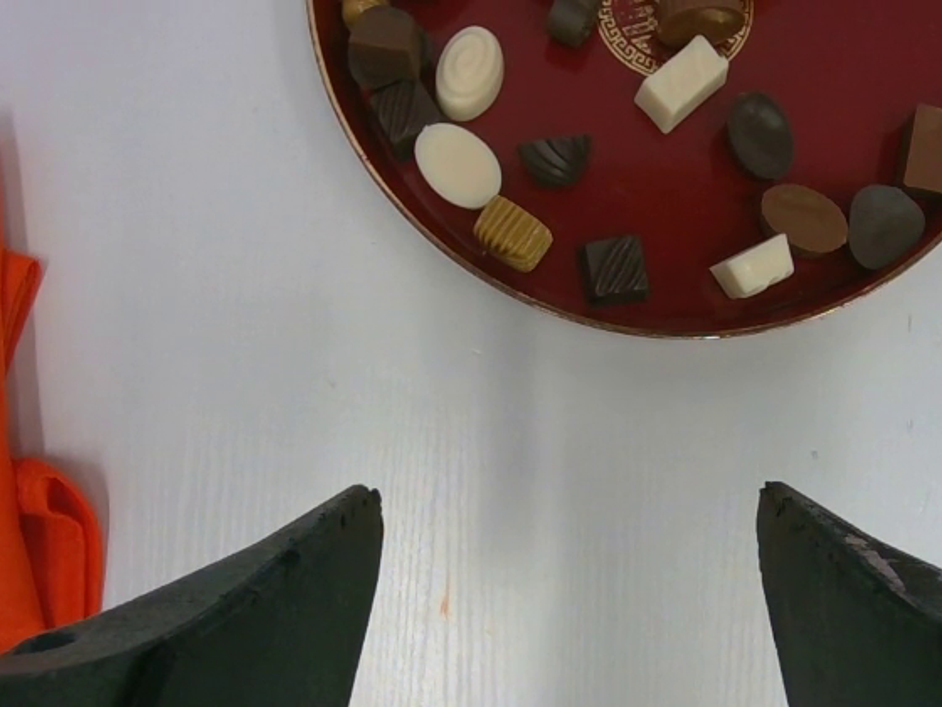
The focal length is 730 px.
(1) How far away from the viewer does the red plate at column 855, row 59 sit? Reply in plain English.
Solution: About 12.4 inches.
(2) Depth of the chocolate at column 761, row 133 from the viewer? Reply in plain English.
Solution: Its depth is about 11.6 inches.
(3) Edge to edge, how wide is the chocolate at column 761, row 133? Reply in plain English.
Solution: I'd put it at 1.0 inches.
